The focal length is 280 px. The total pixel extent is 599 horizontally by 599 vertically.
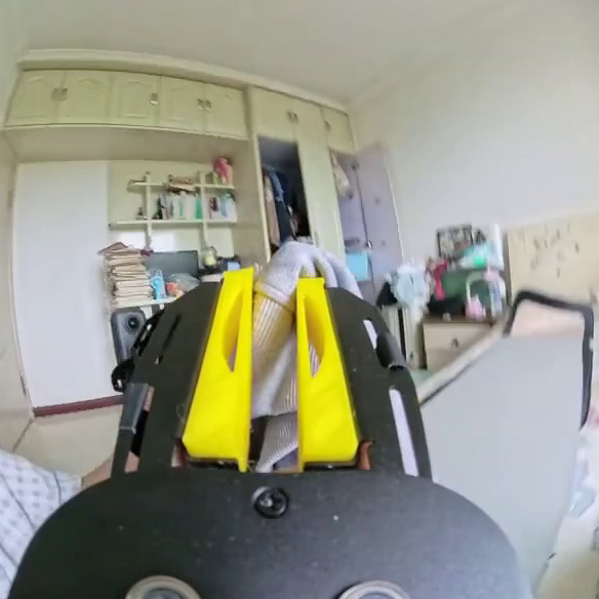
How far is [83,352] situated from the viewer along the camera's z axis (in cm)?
240.6

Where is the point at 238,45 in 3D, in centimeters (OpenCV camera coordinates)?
(-54.8, -245.2, 206.7)

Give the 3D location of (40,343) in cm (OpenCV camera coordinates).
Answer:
(-258.5, 49.4, 214.1)

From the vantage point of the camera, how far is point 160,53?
1.965 metres

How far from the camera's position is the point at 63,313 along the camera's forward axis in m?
2.290

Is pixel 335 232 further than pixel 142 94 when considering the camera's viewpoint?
Yes

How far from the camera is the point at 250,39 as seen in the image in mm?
2013

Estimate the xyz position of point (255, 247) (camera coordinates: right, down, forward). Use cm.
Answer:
(-44.7, -53.3, 289.0)

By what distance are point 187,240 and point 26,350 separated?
2.124 metres

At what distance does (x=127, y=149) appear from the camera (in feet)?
7.857

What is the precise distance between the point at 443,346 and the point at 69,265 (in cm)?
359.2

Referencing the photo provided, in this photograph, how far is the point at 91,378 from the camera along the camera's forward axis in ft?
8.033

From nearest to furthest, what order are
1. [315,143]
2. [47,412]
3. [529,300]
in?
[529,300], [47,412], [315,143]

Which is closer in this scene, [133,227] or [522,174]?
[522,174]

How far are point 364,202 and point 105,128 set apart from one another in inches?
119.26

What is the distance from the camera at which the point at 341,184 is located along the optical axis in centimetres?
335.3

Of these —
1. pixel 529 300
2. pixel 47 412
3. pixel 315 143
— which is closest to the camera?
pixel 529 300

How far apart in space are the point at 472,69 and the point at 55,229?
4558mm

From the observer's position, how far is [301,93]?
288.4cm

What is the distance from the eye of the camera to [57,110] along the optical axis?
163.8 centimetres

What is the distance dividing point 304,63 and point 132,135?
1956 millimetres

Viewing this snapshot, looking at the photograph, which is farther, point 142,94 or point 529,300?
point 142,94

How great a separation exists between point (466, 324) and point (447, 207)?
1304 millimetres
